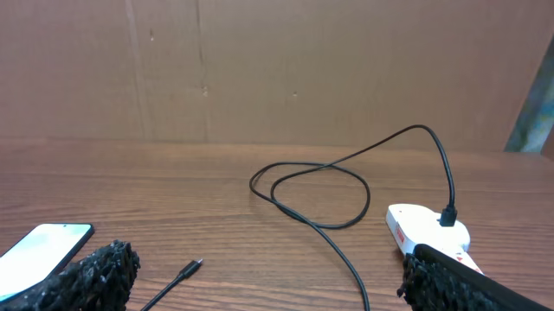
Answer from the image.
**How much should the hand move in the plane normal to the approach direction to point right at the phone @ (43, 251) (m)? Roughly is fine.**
The gripper should go 0.27 m to the left and 0.17 m down.

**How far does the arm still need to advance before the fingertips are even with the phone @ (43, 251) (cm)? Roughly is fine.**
Approx. 18 cm.

